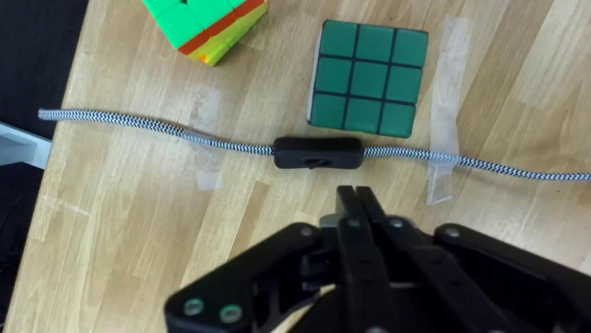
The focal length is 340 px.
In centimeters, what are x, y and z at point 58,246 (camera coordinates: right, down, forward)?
(-17.6, 5.8, 25.2)

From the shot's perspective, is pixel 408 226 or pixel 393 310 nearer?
pixel 393 310

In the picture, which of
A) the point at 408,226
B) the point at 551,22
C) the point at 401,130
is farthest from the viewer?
the point at 551,22

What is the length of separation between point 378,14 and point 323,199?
129 mm

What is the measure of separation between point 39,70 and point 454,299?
3.883 feet

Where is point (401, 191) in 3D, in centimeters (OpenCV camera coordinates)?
(7.5, 1.6, 24.3)

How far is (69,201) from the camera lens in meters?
0.247

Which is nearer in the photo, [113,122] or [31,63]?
[113,122]

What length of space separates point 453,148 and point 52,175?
11.21 inches

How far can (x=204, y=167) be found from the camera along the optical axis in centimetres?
24.0

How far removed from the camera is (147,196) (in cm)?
24.4

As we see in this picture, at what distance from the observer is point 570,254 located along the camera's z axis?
252 mm

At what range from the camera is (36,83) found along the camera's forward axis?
3.115ft

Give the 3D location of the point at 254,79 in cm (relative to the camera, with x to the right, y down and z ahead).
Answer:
(-2.8, -6.1, 23.0)

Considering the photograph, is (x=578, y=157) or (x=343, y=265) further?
(x=578, y=157)

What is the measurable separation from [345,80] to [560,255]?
21.7cm

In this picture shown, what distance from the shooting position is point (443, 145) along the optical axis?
0.237 metres

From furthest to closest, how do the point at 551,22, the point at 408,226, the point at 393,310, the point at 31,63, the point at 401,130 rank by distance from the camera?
the point at 31,63, the point at 551,22, the point at 401,130, the point at 408,226, the point at 393,310

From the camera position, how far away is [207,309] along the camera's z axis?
0.085m

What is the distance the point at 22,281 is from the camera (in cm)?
25.8

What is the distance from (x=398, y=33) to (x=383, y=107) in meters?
0.038

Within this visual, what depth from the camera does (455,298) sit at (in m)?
0.081

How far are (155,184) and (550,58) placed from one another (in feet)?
0.933
